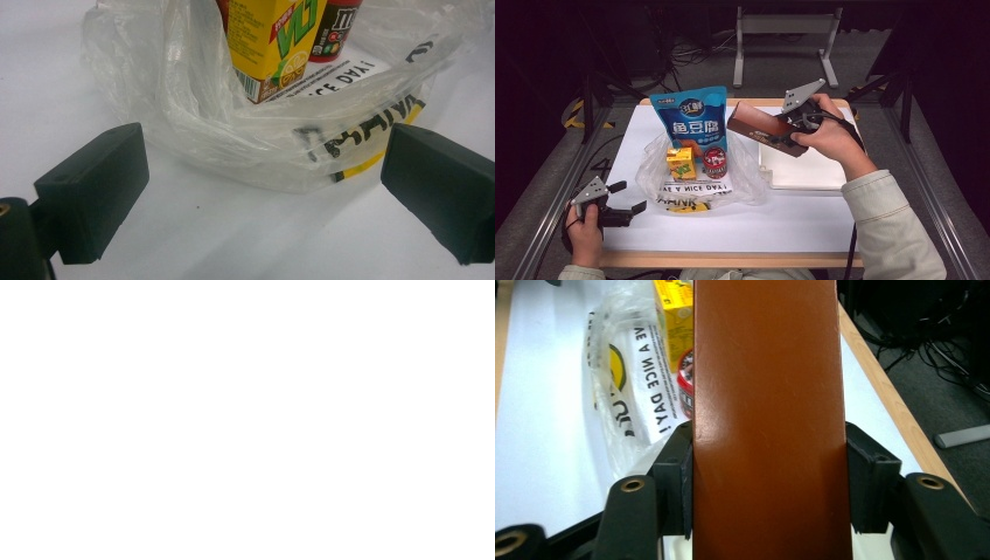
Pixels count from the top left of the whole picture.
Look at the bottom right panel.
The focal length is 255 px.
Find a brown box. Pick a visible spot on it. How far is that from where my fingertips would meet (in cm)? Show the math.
Where the fingertips would meet: at (761, 434), depth ≈ 11.2 cm
Brown box: at (766, 415), depth ≈ 8.1 cm
Ahead = object depth - fingertip depth = 8.1 - 11.2 = -3.1 cm
Right of the fingertips ≈ -0.1 cm
Down from the fingertips ≈ -0.8 cm
Total distance = √(ahead² + right² + down²) = √((-3.1)² + (-0.1)² + (-0.8)²) = 3.2 cm
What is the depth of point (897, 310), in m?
1.360
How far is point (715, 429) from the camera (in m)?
0.080
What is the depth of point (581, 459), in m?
0.280
